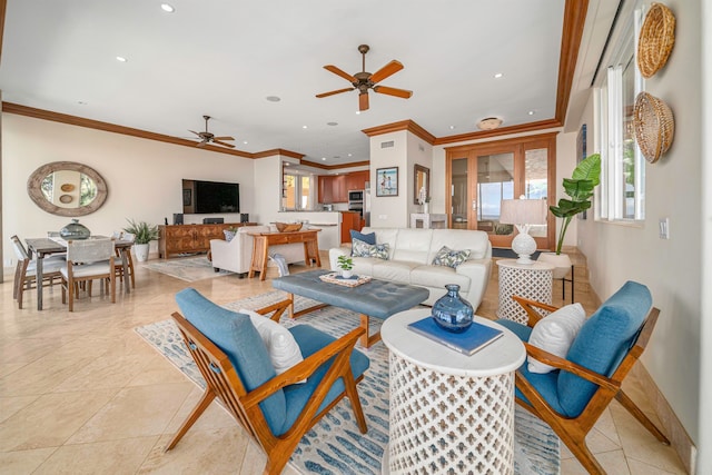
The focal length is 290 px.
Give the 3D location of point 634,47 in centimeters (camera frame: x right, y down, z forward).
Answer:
(226, -154, 237)

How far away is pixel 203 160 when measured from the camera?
7.65m

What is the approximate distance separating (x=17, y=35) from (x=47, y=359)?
3389 millimetres

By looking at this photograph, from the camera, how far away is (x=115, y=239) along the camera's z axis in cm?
386

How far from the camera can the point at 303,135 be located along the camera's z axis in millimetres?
6727

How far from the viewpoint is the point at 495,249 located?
652 centimetres

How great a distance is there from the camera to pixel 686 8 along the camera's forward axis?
4.33 feet

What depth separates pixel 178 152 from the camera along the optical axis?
716 cm

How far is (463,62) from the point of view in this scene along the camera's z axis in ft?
11.7

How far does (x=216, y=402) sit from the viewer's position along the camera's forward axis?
5.62 ft

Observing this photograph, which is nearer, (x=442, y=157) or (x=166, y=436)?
(x=166, y=436)

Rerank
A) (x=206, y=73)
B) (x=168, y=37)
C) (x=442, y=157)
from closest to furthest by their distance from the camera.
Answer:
(x=168, y=37), (x=206, y=73), (x=442, y=157)

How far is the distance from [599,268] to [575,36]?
8.18ft

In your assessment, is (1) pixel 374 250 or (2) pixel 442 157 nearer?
(1) pixel 374 250

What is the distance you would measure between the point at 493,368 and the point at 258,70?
413 cm

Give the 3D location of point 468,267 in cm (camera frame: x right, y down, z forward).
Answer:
(117, 31, 302)

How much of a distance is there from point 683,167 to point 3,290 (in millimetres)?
6893

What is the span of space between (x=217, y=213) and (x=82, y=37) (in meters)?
5.13

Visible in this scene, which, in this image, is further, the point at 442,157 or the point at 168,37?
the point at 442,157

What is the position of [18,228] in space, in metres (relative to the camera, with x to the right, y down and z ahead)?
(-5.90, -0.16, 5.11)

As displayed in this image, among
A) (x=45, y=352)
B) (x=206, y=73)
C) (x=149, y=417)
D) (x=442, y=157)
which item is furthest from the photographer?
(x=442, y=157)

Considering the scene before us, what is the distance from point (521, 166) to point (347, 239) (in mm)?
4797

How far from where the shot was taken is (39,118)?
17.1ft
